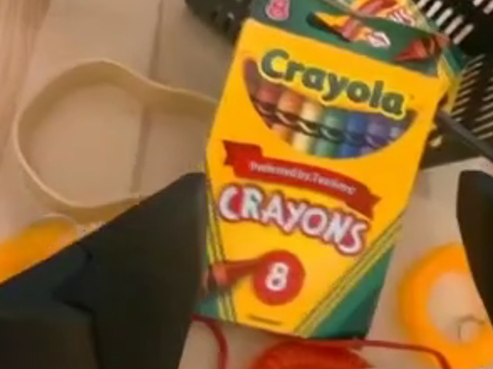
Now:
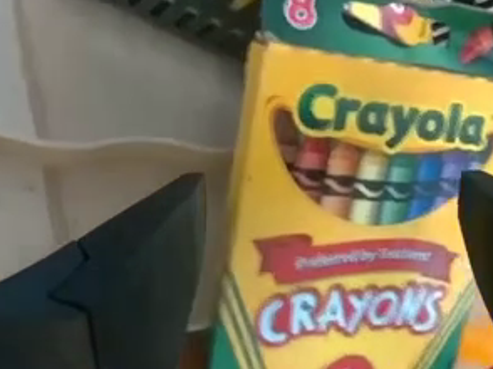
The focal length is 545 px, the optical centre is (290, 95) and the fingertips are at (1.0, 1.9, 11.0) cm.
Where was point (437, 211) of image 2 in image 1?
[362, 158]
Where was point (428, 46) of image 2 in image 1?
[366, 43]
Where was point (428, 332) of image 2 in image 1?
[351, 255]
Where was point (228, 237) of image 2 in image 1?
[208, 134]
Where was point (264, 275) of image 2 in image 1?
[227, 167]
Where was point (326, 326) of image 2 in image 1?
[267, 219]
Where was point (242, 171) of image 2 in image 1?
[222, 94]
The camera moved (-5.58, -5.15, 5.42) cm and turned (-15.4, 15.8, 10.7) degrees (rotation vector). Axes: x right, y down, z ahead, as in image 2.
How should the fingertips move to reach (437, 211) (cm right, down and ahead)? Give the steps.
Same point in image 1: (362, 158)
Lens distortion: small
Without the rotation = (362, 158) rotated by (15.4, -15.8, -10.7) degrees = (207, 10)
Disparity in x = 207 - 437 = -230 px
Pixels from centre = 207 - 290 = -83 px
Depth = (focal length × move right - pixels from centre × move ahead) / disparity = (545 × (-5.58) - (-83) × 5.42) / (-230) = (-3041.1 - (-449.86)) / (-230) = -2591.24 / (-230) = 11.3 cm
Right of the camera = (x - centre x) × depth / focal length = (437 - 290) × 11.3 / 545 = 3.0 cm
Down from the camera = (y - centre y) × depth / focal length = (211 - 95) × 11.3 / 545 = 2.4 cm
Offset = (right, down, depth) - fingertips = (3.0, 2.4, 11.3) - (1.0, 1.9, 11.0) = (2.0, 0.5, 0.3) cm
Between the fingers? maybe
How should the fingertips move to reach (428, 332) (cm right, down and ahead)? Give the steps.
Same point in image 1: (351, 255)
Lens distortion: small
Without the rotation = (351, 255) rotated by (15.4, -15.8, -10.7) degrees = (214, 105)
Disparity in y = 105 - 332 = -227 px
Pixels from centre = 105 - 95 = 10 px
Depth = (focal length × move down - pixels from centre × move ahead) / disparity = (545 × (-5.15) - 10 × 5.42) / (-227) = (-2806.75 - 54.2) / (-227) = -2860.95 / (-227) = 12.6 cm
Right of the camera = (x - centre x) × depth / focal length = (428 - 290) × 12.6 / 545 = 3.2 cm
Down from the camera = (y - centre y) × depth / focal length = (332 - 95) × 12.6 / 545 = 5.5 cm
Offset = (right, down, depth) - fingertips = (3.2, 5.5, 12.6) - (1.0, 1.9, 11.0) = (2.2, 3.6, 1.6) cm
Between the fingers? no
